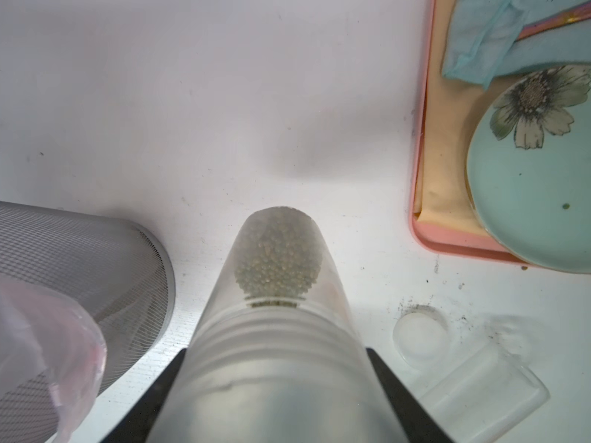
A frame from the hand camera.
The z-distance from the camera to the lined bin at (72, 246) is 19 cm.
The distance between the lens and the spot at (89, 115) is 34 cm.
Measured from the camera, the spot at (30, 16) is 35 cm away.
The distance of the lined bin at (72, 246) from the spot at (183, 197) is about 15 cm.
The spot at (5, 81) lies at roughly 35 cm from the camera.
From the viewpoint of this photo, the spot at (293, 125) is 32 cm away.
The spot at (324, 113) sits 32 cm from the camera.
The depth of the spot at (21, 14) is 36 cm.
